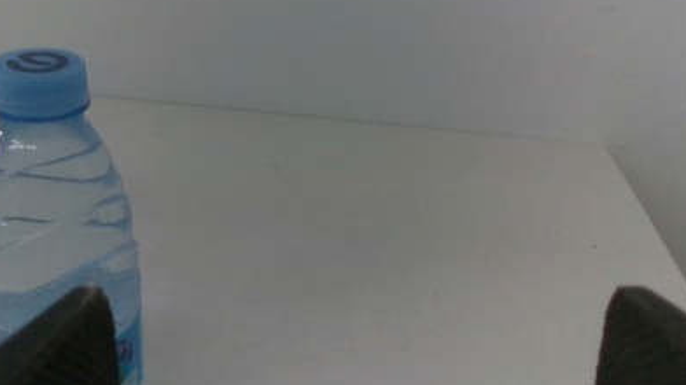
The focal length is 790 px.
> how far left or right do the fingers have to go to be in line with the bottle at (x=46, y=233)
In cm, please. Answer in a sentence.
The horizontal offset in the image from the tool tip to the bottle at (x=46, y=233) is 9.9cm to the left.
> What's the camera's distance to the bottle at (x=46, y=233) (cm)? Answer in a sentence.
From the viewpoint of this photo, the bottle at (x=46, y=233) is 27.4cm away.
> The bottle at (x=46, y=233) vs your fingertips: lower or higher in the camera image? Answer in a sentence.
The bottle at (x=46, y=233) is higher in the camera image.
